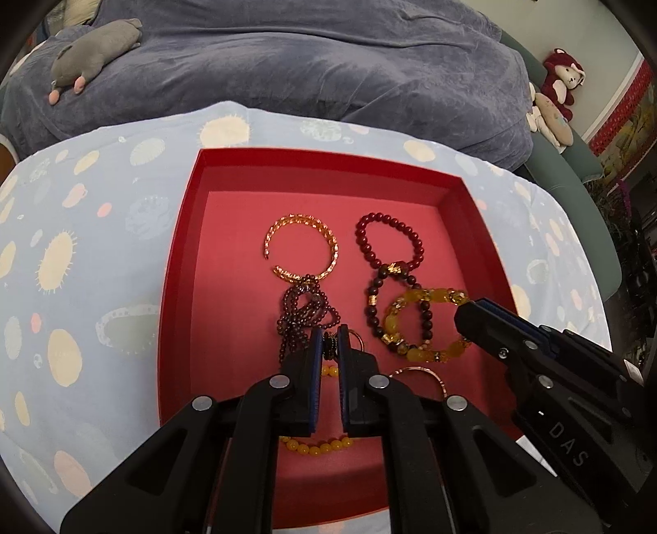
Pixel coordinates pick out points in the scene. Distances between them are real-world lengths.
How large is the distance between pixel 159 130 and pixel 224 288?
0.241 meters

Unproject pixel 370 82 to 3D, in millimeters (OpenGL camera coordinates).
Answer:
(120, 536, -586)

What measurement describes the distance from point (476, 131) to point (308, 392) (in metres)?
1.014

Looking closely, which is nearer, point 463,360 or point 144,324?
point 144,324

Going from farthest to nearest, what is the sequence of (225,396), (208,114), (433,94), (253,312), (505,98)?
(505,98) → (433,94) → (208,114) → (253,312) → (225,396)

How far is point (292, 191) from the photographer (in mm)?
218

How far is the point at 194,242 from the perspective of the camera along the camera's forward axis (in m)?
0.164

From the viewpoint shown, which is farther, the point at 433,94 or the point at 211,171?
the point at 433,94

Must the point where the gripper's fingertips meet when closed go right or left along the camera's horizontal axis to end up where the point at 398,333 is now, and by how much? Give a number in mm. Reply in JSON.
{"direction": "right", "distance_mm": 51}

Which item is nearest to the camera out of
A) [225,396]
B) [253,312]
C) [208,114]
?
[225,396]

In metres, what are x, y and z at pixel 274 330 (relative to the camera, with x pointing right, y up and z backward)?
(-0.036, -0.043, -0.163)

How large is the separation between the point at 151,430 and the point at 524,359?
21.1cm

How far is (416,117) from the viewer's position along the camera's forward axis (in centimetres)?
68.0

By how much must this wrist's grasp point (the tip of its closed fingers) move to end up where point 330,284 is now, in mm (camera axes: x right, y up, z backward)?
(1, 22, -59)

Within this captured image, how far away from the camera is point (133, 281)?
150mm

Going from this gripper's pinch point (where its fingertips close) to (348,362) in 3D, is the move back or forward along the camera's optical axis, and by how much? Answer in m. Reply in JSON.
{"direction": "back", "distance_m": 0.040}

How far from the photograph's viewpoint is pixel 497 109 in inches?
28.81

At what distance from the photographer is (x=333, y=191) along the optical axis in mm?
225

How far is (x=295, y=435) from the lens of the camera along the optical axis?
0.067 metres

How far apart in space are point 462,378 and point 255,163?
245 millimetres

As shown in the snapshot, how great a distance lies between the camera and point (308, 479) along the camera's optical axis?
0.395ft

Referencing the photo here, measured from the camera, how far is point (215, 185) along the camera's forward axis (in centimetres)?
19.4

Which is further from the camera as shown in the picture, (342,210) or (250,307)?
(342,210)

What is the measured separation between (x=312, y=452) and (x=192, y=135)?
1.064 feet

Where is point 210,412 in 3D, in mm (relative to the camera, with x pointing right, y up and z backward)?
(-36, -44, -62)

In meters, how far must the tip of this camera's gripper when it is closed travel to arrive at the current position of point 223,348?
0.073

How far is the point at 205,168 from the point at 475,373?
0.939 feet
